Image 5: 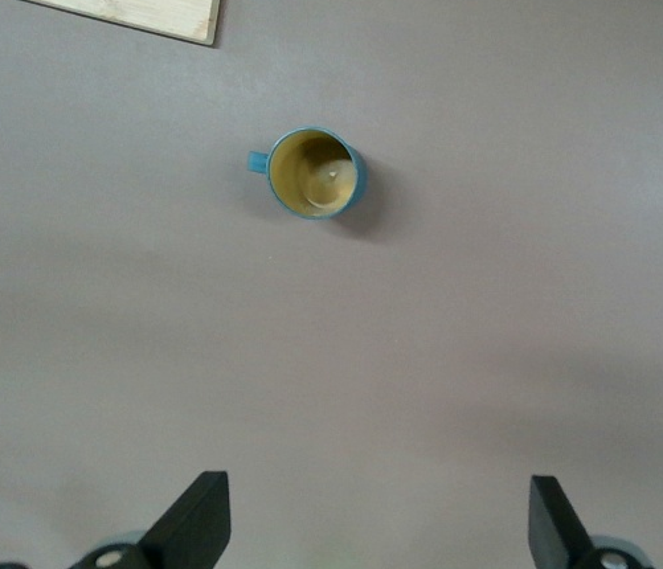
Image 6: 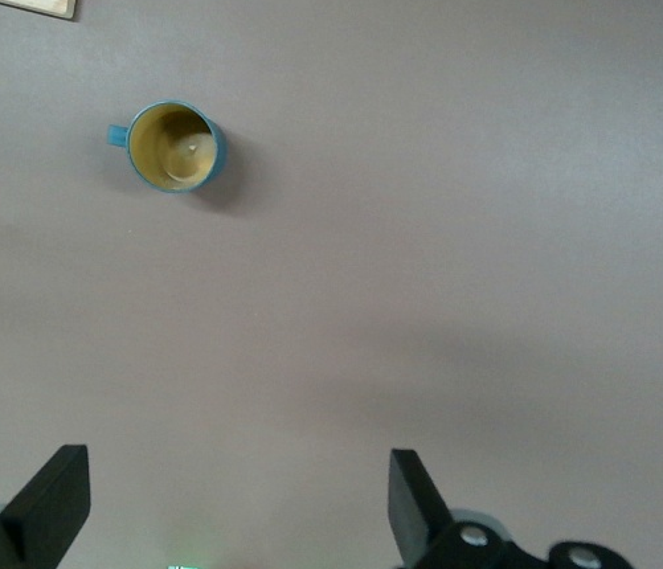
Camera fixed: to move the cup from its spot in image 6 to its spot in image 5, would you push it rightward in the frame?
yes

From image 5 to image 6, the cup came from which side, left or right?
right

